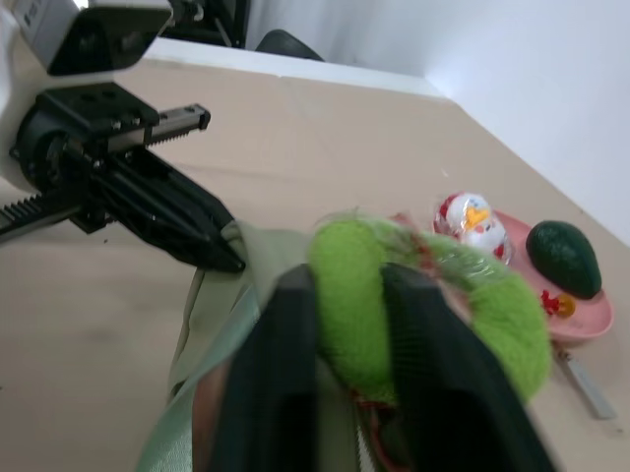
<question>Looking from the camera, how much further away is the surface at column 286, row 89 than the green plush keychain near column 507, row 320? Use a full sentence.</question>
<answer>The offset in depth of the surface at column 286, row 89 relative to the green plush keychain near column 507, row 320 is 53.5 cm.</answer>
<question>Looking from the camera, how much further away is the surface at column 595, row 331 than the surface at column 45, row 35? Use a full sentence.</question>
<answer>The offset in depth of the surface at column 595, row 331 relative to the surface at column 45, row 35 is 22.3 cm.</answer>
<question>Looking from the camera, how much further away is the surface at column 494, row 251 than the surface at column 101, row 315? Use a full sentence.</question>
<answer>The offset in depth of the surface at column 494, row 251 relative to the surface at column 101, row 315 is 12.9 cm.</answer>
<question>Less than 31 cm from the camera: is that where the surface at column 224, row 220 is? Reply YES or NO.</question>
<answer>YES.</answer>
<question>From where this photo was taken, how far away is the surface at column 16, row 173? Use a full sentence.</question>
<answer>From the lens, the surface at column 16, row 173 is about 16.7 cm away.</answer>
